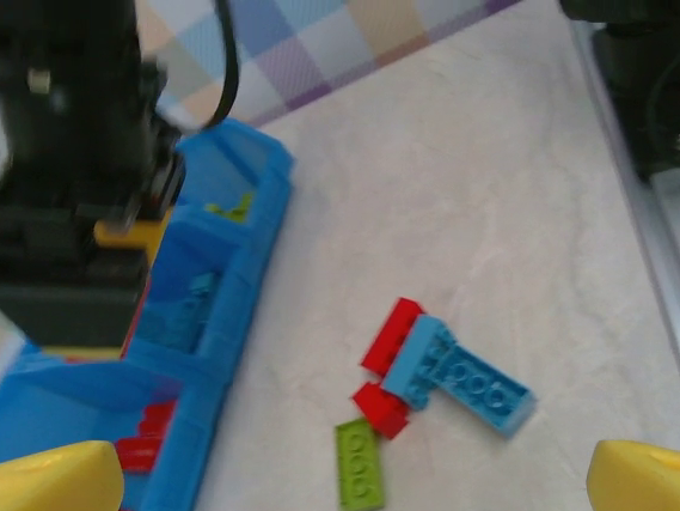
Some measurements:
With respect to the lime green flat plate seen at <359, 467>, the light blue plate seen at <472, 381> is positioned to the right in the frame.
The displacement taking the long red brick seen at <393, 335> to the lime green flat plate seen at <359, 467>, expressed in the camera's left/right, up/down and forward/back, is 3 cm to the left, 9 cm down and 2 cm back.
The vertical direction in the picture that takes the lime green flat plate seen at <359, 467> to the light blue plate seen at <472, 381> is up.
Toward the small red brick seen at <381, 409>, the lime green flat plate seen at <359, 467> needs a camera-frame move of 2 cm to the right, 4 cm up and 1 cm back.
